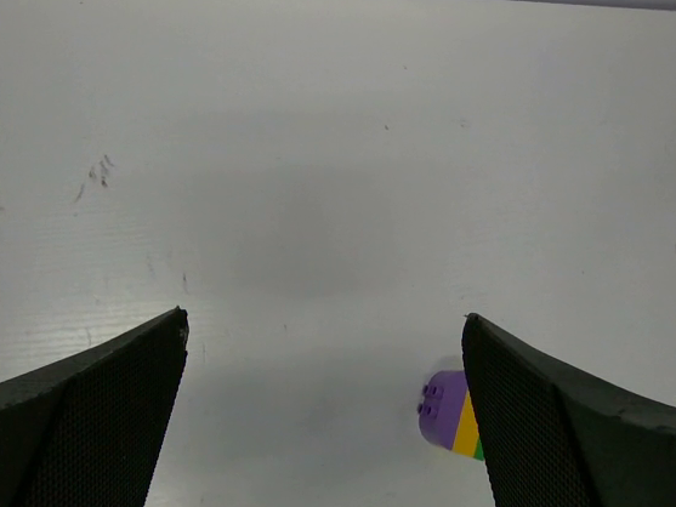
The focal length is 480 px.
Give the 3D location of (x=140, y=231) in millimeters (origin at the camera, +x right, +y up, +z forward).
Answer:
(-151, 17, 363)

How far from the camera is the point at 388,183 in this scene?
43.0 cm

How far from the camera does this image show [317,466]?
360mm

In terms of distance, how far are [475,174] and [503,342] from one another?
1.213 ft

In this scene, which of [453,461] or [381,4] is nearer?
[453,461]

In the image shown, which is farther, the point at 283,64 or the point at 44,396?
the point at 283,64

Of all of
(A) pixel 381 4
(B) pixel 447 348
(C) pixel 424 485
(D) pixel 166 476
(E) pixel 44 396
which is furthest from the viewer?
(A) pixel 381 4

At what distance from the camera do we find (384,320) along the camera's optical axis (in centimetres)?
40.0

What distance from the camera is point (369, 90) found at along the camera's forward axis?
0.45 metres

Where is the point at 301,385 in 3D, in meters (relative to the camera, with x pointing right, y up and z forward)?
(-0.029, -0.103, 0.370)

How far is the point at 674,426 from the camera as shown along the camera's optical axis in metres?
0.06

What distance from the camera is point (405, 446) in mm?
382

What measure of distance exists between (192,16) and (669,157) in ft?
1.73

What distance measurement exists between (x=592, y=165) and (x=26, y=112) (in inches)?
20.73

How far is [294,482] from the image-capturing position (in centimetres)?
35.4

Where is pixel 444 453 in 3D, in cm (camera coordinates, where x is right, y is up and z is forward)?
(8.9, -16.6, 39.0)

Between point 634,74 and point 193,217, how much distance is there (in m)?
0.52

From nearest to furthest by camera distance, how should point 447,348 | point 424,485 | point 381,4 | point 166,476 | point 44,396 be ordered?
point 44,396 → point 166,476 → point 424,485 → point 447,348 → point 381,4

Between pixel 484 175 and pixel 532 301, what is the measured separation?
12.9 cm

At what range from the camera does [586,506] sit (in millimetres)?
71

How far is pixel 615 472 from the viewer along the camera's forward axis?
0.209ft

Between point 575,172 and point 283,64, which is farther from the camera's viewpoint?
point 575,172

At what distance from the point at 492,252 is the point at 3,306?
15.61 inches
